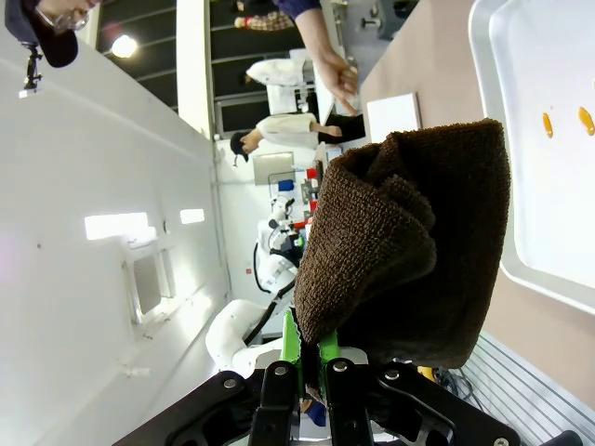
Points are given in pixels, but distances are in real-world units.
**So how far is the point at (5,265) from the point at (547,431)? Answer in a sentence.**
The vector from the point at (5,265) to the point at (547,431) has a length of 2.18 metres.

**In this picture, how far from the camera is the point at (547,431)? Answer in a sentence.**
The range from the camera to the point at (547,431) is 0.42 metres.

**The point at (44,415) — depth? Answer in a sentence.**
The point at (44,415) has a depth from the camera of 1.30 metres.

